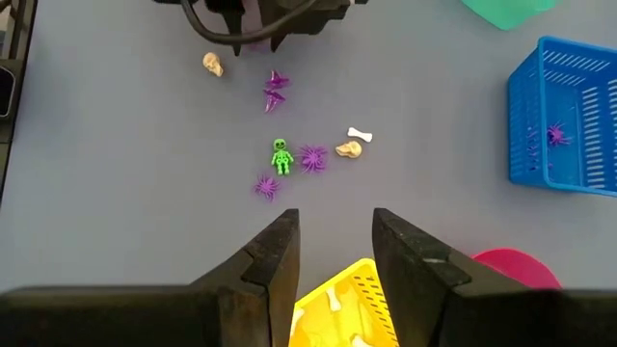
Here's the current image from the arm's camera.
Reading the image from right to left, which do you come to first, the skull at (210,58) or the white bone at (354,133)?
the white bone

After a 180-degree roll of the camera about its lens axis, is the white bone pictured to the left or right of the skull?
left

If you swept your gaze across the photo from one side edge to the other, which edge, right or left, should you start from to reach the pink bowl at (511,261) as early as possible?
right

Would tapping the pink bowl at (511,261) from the right move it closer to the middle of the image?
yes

